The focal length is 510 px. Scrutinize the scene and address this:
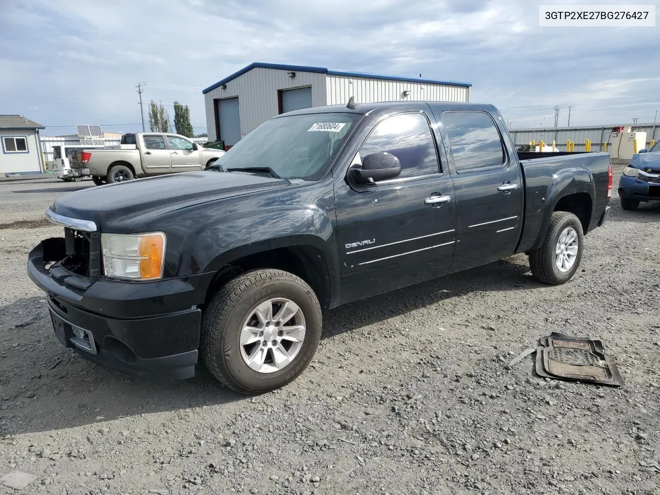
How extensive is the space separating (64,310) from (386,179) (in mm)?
2292

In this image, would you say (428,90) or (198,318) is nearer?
(198,318)

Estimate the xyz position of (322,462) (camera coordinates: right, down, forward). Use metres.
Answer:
(-0.04, 1.10, 2.60)

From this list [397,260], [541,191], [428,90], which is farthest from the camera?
[428,90]

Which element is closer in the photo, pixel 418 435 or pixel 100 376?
pixel 418 435

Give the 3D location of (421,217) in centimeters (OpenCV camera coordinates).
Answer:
(70, -23, 391)

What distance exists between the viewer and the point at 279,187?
3.36 metres

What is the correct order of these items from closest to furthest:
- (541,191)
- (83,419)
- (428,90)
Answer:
1. (83,419)
2. (541,191)
3. (428,90)

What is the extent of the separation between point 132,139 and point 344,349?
52.6ft

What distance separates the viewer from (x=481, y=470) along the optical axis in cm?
249

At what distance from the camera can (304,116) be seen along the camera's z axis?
4.34m

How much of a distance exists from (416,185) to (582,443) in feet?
6.74

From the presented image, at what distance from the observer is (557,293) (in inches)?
204

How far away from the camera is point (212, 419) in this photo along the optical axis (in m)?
3.02

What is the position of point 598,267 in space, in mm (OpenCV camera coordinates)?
(3248, 240, 6125)

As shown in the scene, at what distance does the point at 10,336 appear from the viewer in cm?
420

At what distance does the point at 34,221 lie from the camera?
9.93 metres

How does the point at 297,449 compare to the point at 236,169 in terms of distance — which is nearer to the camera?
the point at 297,449

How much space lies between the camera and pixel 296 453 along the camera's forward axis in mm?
2676

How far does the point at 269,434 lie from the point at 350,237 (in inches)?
55.0

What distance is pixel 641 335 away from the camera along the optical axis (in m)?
4.04

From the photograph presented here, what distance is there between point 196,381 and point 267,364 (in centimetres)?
57

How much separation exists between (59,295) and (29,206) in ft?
36.7
